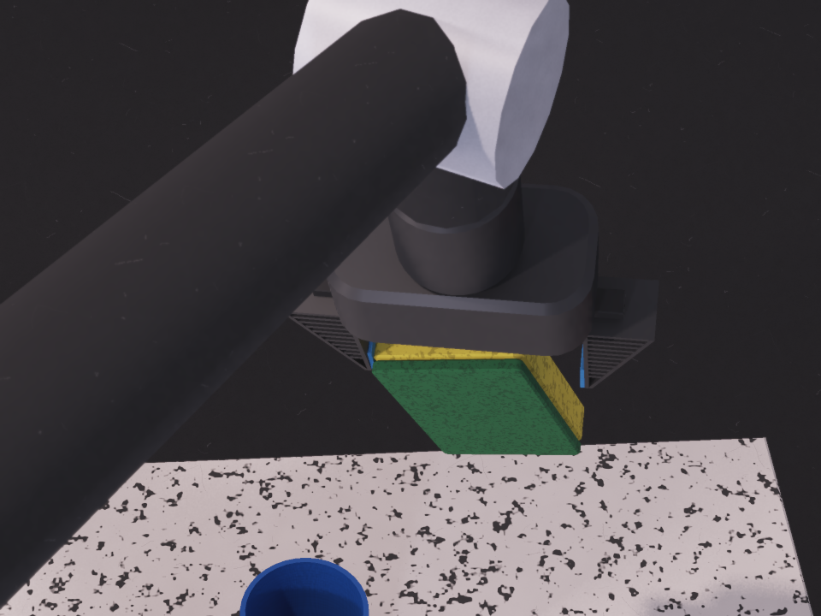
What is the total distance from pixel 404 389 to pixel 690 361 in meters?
1.692

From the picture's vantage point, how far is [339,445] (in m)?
2.341

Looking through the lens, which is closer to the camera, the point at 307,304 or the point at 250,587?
the point at 307,304

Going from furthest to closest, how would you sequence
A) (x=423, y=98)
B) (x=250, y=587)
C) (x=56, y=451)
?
(x=250, y=587) > (x=423, y=98) > (x=56, y=451)

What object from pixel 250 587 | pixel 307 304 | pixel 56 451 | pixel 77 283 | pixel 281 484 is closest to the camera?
pixel 56 451

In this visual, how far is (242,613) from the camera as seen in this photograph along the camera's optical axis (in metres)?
1.019

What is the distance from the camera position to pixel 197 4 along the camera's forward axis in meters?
2.963

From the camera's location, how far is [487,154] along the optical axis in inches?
21.50

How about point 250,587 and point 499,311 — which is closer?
point 499,311

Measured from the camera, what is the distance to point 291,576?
1.052 meters

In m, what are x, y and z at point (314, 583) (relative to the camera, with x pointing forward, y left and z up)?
(1.059, 0.056, -0.160)

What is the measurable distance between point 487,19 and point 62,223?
2.131 m

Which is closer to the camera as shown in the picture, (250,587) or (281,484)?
(250,587)

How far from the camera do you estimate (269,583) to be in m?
1.047

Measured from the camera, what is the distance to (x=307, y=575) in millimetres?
1054

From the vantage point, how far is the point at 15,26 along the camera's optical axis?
291.1cm

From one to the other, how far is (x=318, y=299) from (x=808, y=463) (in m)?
1.703

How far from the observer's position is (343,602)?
3.479ft

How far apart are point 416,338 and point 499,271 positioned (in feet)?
0.192

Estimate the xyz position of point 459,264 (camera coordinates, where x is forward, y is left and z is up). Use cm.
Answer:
(65.2, -1.8, 1.5)

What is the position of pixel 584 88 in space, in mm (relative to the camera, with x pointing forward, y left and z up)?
(2845, -272, 343)

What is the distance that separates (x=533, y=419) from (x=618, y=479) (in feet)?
1.384

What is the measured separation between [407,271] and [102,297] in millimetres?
291
